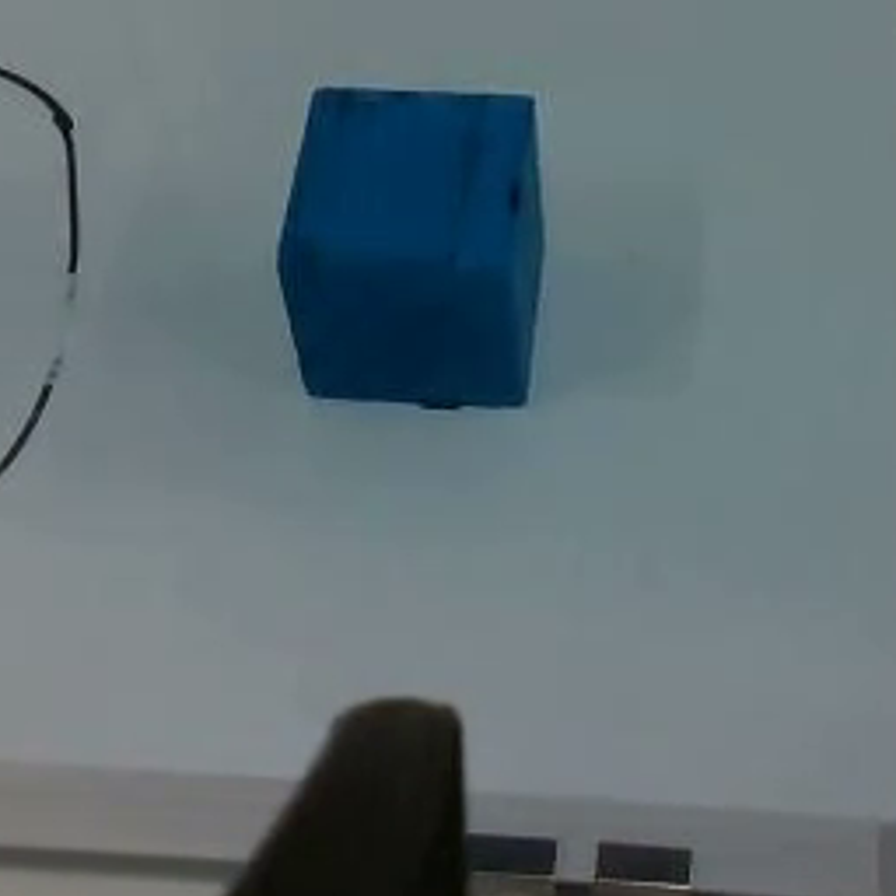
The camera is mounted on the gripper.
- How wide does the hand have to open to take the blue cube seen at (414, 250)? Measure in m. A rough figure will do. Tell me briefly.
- In reality, the blue cube seen at (414, 250) is 0.06m wide.
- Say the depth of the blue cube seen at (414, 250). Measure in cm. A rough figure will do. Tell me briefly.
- Seen from the camera, the blue cube seen at (414, 250) lies at a depth of 43cm.
